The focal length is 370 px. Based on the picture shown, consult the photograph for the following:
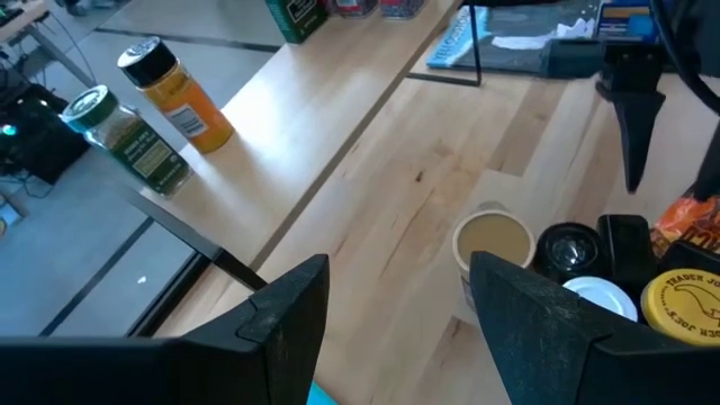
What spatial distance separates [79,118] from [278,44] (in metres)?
2.544

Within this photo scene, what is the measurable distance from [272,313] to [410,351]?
0.313 metres

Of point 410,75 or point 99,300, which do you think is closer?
point 410,75

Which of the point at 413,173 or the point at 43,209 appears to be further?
the point at 43,209

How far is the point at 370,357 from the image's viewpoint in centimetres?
35.9

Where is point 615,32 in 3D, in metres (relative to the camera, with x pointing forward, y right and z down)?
(0.471, 0.332, -0.226)

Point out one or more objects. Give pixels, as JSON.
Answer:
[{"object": "tan-lidded jar", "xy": [493, 243]}]

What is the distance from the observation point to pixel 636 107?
0.721 feet

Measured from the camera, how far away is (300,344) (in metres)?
0.077

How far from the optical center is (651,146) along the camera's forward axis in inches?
15.24

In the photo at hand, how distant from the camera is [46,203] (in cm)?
235.7

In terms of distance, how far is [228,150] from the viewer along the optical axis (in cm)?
38.0

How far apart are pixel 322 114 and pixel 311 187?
91 mm

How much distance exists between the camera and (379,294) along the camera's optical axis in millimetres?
393

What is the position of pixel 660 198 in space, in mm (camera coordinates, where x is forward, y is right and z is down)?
(354, 294, -6)

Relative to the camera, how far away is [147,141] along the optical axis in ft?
1.090

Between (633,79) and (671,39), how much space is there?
0.025 meters

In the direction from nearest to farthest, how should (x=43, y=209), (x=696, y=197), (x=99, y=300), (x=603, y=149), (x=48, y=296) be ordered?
(x=696, y=197)
(x=603, y=149)
(x=99, y=300)
(x=48, y=296)
(x=43, y=209)
